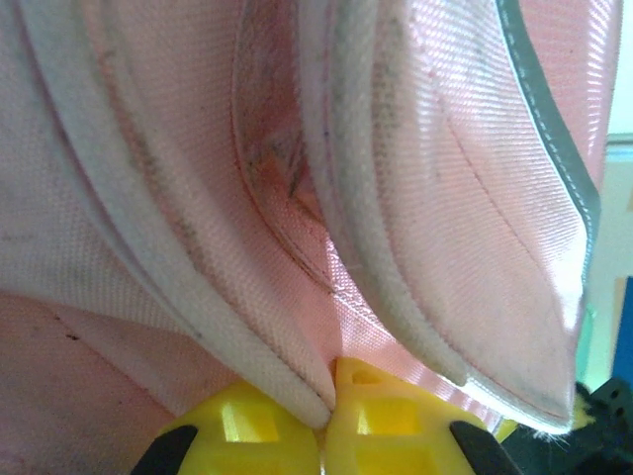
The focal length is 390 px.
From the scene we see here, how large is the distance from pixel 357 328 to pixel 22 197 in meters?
0.070

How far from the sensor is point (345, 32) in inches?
2.21

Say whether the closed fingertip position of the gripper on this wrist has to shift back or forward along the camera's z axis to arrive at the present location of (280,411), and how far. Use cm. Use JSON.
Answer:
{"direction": "back", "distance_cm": 2.2}

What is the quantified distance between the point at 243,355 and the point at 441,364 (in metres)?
0.043

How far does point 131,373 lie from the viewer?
0.272 ft

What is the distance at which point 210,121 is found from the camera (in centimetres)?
6.9

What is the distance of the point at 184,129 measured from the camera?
65mm

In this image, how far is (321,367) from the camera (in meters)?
0.074

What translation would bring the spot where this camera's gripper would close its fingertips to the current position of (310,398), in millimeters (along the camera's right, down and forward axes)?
(-3, -5, -22)

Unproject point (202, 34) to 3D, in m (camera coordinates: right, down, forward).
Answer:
(-0.019, -0.034, 0.065)

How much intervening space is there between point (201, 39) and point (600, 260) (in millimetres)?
824

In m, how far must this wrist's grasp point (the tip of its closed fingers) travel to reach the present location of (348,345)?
0.010

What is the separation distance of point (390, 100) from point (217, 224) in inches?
1.37

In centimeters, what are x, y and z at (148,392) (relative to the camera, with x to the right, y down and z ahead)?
(-3.7, 3.4, 8.4)

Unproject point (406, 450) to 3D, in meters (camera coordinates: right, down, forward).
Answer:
(0.014, 0.032, 0.058)

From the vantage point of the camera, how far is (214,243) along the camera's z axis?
6.4 cm

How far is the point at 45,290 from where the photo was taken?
0.229 feet

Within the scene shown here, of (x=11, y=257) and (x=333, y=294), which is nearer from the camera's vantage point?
(x=11, y=257)

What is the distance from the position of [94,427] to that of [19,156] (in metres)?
0.059

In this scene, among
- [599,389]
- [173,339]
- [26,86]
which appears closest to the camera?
[26,86]

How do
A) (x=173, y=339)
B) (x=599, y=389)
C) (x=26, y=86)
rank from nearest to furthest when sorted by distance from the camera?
1. (x=26, y=86)
2. (x=173, y=339)
3. (x=599, y=389)

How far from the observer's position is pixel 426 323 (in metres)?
0.078

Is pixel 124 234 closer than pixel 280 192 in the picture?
Yes

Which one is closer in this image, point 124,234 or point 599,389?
point 124,234

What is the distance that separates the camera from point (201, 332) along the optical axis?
0.064 m

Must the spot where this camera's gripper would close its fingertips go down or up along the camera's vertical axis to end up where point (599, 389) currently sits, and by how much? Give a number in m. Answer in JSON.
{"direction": "down", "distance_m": 0.058}

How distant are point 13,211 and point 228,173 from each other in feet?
0.114
